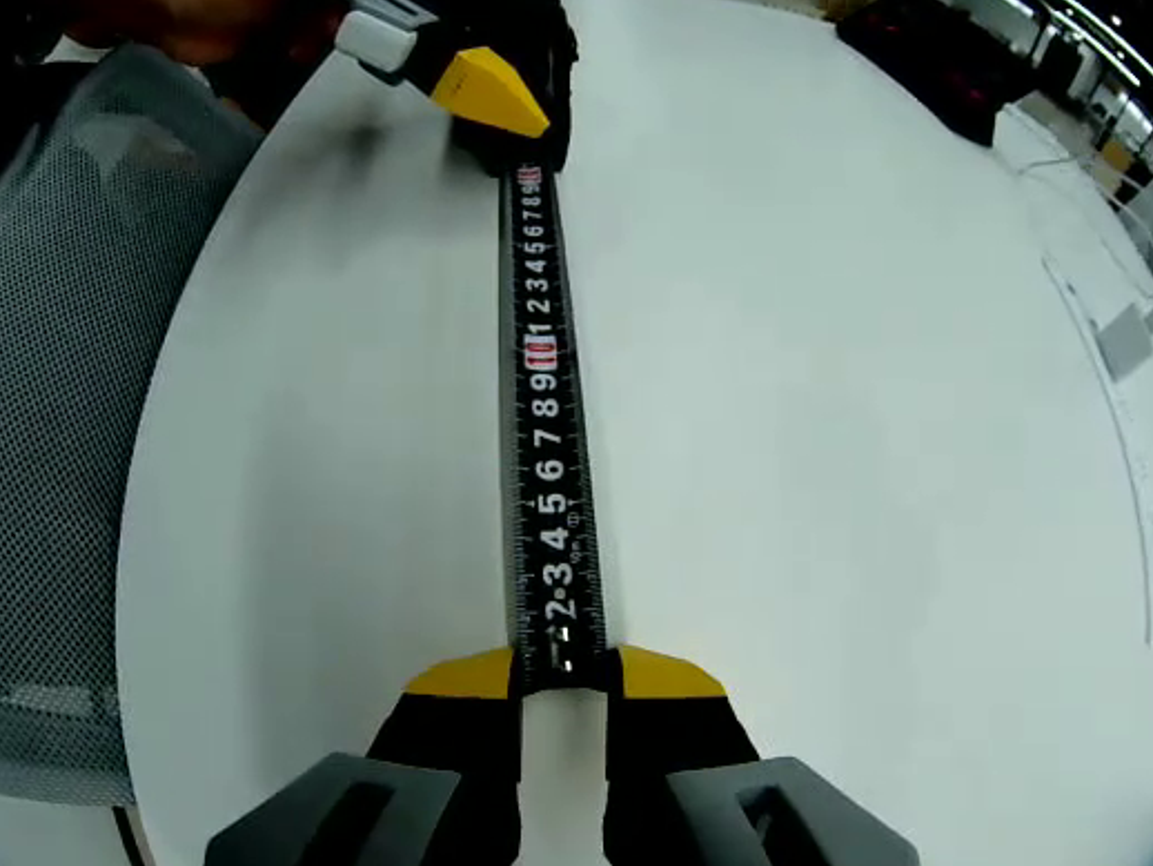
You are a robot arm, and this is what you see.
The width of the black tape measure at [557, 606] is 2.3 cm.
